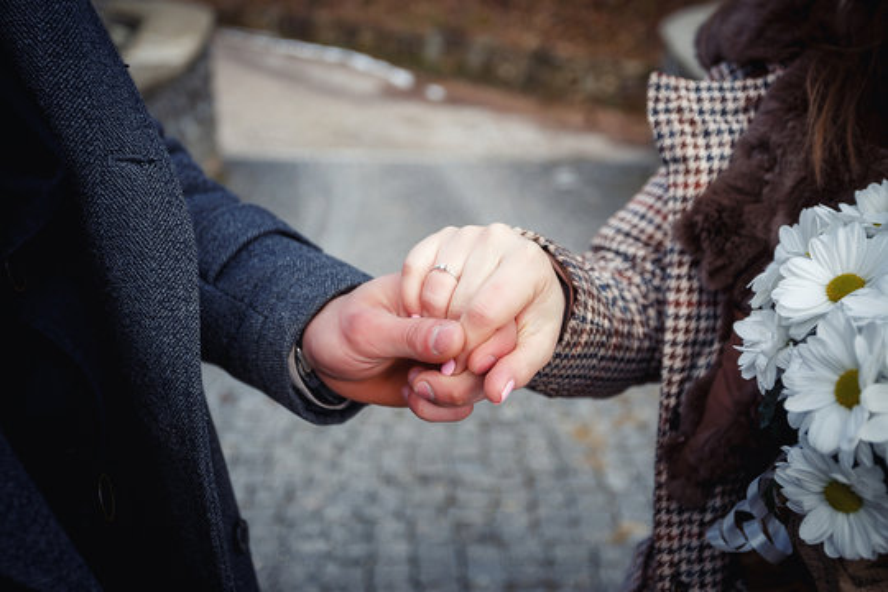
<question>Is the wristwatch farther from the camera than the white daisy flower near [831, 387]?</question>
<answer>yes</answer>
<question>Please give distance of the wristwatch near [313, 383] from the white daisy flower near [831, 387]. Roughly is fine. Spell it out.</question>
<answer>thirteen inches</answer>
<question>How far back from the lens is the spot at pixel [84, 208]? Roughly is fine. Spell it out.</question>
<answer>twenty inches</answer>
